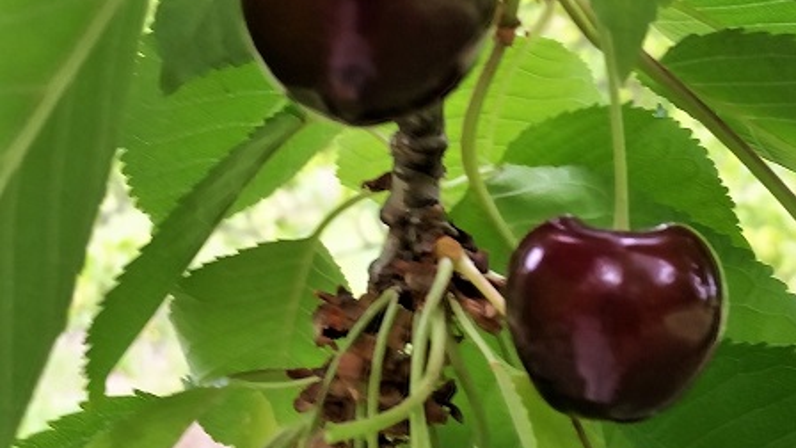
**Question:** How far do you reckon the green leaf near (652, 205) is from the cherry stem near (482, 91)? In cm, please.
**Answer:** Roughly 2.8 centimetres.

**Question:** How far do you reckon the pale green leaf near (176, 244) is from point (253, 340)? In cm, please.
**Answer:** Roughly 4.3 centimetres.

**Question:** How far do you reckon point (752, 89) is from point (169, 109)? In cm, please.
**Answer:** Roughly 8.6 centimetres.

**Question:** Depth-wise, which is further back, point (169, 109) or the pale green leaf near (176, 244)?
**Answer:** Point (169, 109).

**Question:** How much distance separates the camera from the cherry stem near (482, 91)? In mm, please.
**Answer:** Roughly 227 millimetres.

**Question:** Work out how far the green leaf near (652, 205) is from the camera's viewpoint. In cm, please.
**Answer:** Roughly 23.7 centimetres.

